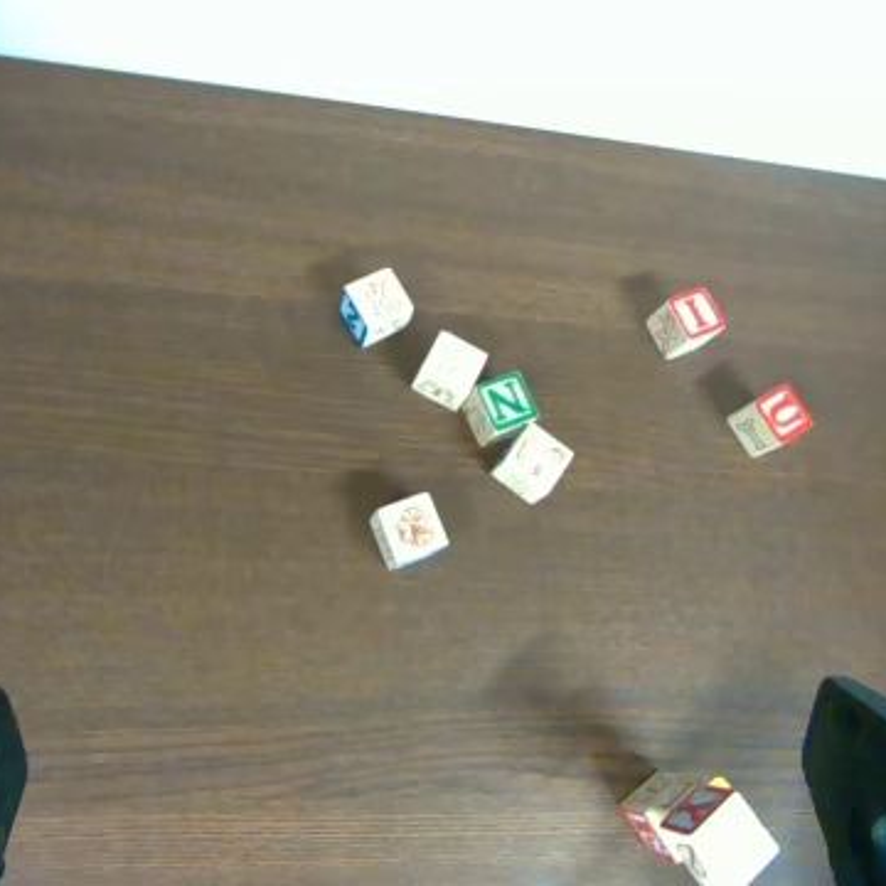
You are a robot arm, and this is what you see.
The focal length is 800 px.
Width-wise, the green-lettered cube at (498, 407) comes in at 0.039 m.
